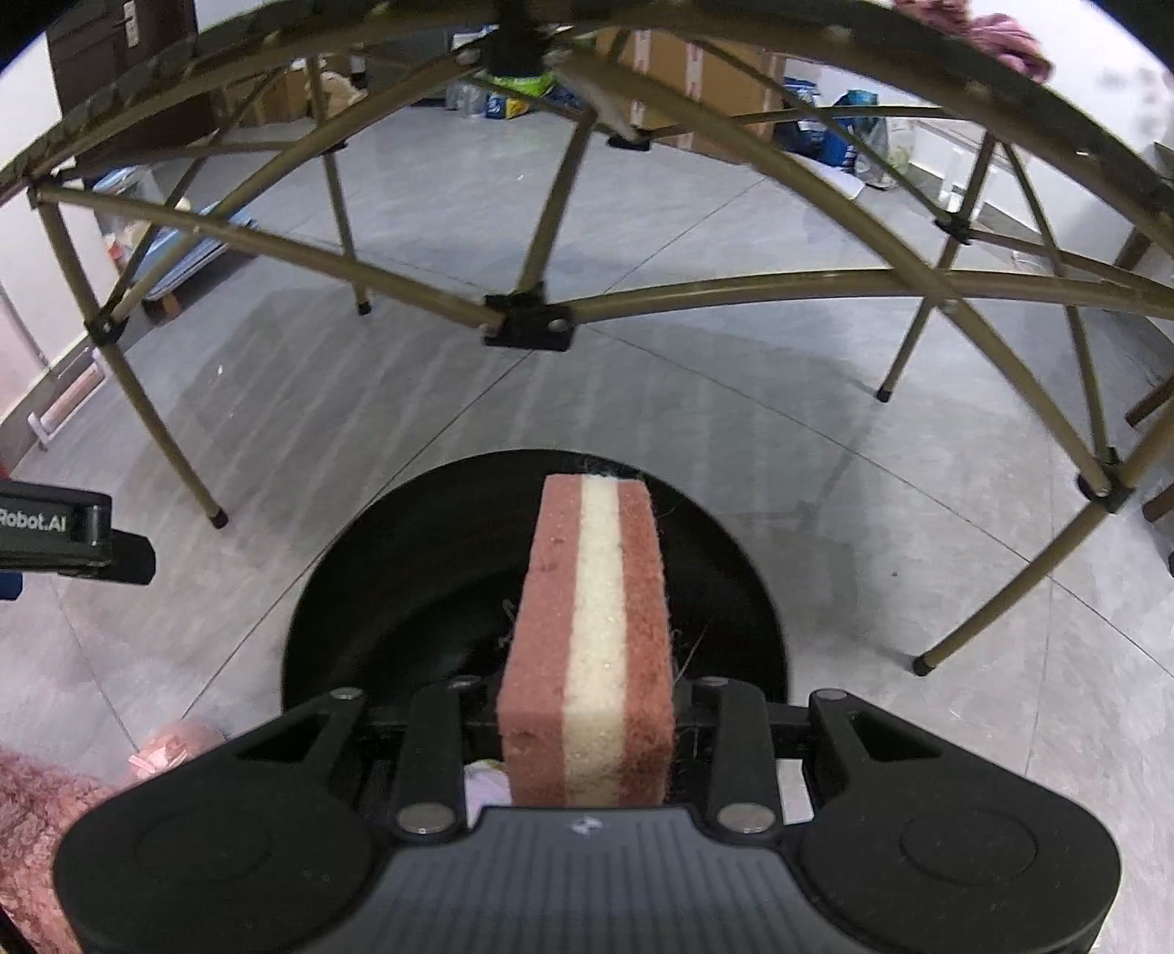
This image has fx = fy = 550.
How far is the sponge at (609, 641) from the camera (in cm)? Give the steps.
Real size ≈ 2.8 cm
Opposite edges: (512, 641), (670, 641)
Apparent size = 670 - 512 = 158 px
Depth = focal length · real size / apparent size = 550 · 2.8 / 158 = 9.7 cm
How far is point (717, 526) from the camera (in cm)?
24.7
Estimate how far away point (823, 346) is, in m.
0.780
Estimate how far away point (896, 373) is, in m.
0.671
